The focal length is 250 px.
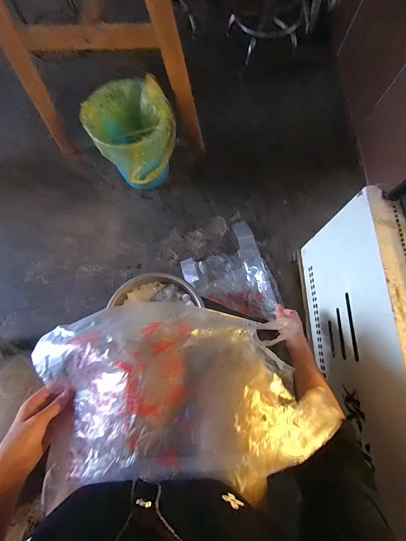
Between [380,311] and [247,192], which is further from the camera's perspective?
[247,192]

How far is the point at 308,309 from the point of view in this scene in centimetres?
81.2

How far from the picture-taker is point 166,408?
1.095 feet

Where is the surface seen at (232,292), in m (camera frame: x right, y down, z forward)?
(0.105, 0.077, 0.878)

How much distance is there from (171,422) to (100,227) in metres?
0.843

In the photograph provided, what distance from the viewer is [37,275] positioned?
0.933 m

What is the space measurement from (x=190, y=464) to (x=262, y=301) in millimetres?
582

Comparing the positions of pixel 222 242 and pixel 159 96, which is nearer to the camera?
pixel 159 96

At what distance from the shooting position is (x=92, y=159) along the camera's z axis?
3.686ft

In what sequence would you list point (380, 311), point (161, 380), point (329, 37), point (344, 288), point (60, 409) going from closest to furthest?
1. point (161, 380)
2. point (60, 409)
3. point (380, 311)
4. point (344, 288)
5. point (329, 37)

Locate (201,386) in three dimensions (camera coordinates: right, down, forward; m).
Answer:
(-0.002, 0.159, 0.342)

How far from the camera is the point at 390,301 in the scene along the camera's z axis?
0.447 m

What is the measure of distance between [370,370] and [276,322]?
21.5cm

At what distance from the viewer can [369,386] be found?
507 mm

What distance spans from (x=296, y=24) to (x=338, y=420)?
1.374 meters

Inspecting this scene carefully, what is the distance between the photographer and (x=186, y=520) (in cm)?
28.0

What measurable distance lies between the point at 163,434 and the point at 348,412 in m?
0.485

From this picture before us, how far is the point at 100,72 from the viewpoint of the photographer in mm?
1032

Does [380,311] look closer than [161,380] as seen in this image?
No

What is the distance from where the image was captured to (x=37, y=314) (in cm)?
88.7

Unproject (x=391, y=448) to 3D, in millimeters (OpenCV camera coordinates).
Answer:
(339, 319, 446)

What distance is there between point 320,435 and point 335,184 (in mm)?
860

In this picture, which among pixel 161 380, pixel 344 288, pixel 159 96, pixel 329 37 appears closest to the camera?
pixel 161 380
